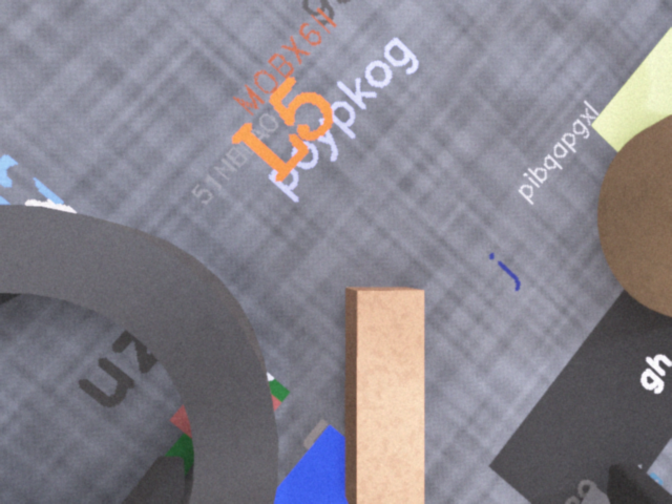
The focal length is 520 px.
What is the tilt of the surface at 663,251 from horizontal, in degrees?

84

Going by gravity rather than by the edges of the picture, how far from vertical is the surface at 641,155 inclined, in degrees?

7

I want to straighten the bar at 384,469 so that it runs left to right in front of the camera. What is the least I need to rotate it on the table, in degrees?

90

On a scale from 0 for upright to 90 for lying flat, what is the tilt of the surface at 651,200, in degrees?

7

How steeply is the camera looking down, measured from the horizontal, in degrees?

80

